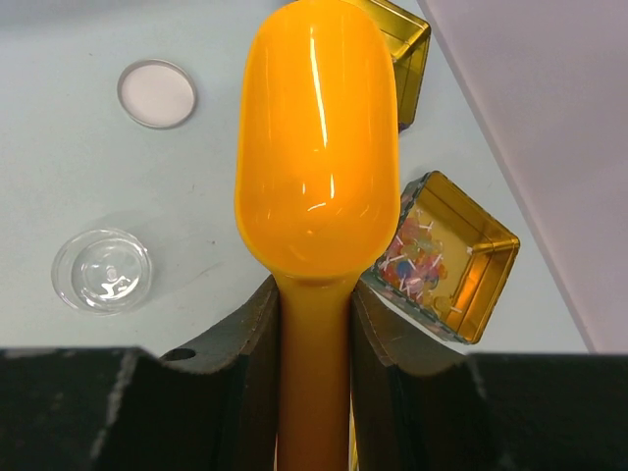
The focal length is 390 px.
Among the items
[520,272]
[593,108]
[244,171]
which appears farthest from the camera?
[520,272]

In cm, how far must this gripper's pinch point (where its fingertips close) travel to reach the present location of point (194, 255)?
32.2

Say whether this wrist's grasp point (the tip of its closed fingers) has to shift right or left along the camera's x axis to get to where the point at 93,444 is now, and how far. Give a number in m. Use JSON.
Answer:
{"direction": "left", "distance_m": 0.017}

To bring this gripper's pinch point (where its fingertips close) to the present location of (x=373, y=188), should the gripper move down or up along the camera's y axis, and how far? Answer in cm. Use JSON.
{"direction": "up", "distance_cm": 3.3}

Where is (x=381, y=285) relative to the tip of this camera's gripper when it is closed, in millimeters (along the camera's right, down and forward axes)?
(77, 40, 316)

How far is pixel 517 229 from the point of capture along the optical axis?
1.984ft

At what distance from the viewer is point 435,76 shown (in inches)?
23.58

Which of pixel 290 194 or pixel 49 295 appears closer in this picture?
pixel 290 194

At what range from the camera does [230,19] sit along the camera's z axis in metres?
0.500

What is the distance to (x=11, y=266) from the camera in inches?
14.96

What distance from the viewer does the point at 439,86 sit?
59.8 cm

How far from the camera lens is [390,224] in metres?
0.127

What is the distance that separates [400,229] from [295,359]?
1.304ft

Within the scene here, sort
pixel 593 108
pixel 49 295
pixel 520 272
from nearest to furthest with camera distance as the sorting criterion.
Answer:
1. pixel 49 295
2. pixel 593 108
3. pixel 520 272

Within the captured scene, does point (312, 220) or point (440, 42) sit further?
point (440, 42)

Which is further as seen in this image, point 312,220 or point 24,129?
point 24,129

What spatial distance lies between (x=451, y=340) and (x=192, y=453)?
1.669 ft

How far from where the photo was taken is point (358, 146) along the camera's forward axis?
12.5 cm

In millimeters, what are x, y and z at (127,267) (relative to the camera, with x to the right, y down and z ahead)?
(-206, 32, 411)

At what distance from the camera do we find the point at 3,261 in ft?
1.242

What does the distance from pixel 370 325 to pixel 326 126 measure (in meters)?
0.066

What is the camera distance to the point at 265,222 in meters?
0.124

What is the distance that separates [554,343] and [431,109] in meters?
0.413

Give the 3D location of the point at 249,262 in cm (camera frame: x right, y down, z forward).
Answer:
(-8.2, 2.9, 45.9)

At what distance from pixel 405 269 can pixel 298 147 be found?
0.383 meters

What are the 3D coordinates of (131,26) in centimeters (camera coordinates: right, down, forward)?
(-22.4, -25.5, 45.6)
